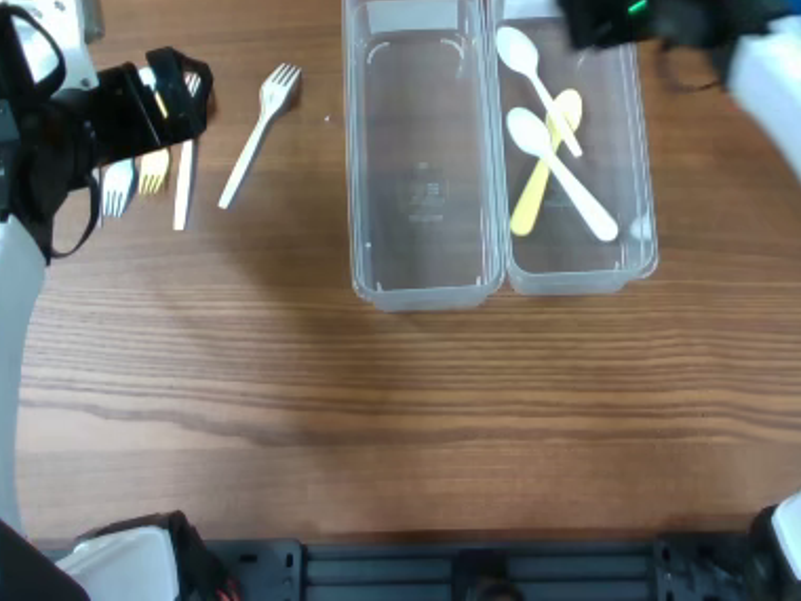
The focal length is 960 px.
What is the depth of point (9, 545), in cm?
40.3
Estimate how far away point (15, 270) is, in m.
0.514
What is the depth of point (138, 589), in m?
0.618
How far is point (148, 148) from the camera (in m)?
0.690
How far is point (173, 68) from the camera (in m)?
0.689
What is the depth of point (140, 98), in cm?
67.6
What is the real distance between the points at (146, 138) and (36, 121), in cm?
8.2
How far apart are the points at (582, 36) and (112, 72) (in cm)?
34.4
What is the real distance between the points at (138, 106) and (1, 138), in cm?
11.7
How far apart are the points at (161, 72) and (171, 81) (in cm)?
1.4
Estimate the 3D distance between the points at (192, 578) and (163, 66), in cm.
37.5
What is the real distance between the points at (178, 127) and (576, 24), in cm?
30.6
